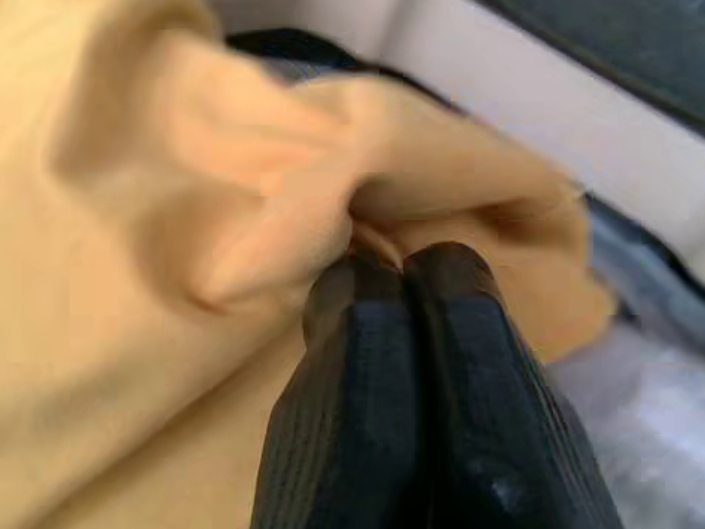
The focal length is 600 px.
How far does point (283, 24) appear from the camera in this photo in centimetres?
42.7

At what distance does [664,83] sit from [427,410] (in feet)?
1.198

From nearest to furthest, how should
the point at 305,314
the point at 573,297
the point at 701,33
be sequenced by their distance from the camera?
the point at 305,314
the point at 573,297
the point at 701,33

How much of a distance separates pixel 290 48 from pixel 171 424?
394 millimetres

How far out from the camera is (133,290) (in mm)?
91

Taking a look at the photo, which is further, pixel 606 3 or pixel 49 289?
pixel 606 3

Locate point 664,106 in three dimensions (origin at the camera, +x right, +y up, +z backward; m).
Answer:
(0.193, 0.098, -0.362)

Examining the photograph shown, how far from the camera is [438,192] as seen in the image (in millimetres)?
96

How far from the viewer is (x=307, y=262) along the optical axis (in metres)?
0.089

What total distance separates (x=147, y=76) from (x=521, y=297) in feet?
0.281

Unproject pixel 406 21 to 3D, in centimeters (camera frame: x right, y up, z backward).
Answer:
(3.9, 17.3, -41.8)

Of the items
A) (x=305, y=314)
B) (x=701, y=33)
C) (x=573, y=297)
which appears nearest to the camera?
(x=305, y=314)

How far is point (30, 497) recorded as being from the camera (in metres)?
0.093

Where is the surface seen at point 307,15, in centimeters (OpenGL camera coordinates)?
(-3.2, 18.1, -42.8)

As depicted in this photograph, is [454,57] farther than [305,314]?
Yes

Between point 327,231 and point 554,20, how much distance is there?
34.3cm

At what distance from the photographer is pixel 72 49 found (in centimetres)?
11.4

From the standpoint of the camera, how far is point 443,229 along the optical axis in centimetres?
10.2

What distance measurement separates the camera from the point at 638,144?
380mm

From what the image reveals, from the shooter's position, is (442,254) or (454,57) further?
(454,57)

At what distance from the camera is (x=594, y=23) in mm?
359

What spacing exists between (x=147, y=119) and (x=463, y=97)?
345 millimetres

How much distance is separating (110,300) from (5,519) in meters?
0.038
